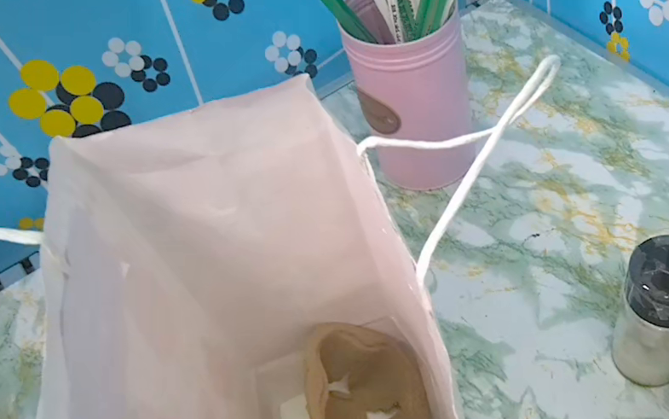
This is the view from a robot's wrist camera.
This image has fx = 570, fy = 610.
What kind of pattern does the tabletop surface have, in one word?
Marbled

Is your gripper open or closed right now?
Can't tell, it isn't visible

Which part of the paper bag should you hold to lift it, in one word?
Handles

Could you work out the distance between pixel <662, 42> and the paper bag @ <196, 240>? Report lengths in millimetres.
571

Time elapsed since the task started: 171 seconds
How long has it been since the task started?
It has been 171 seconds since the task started.

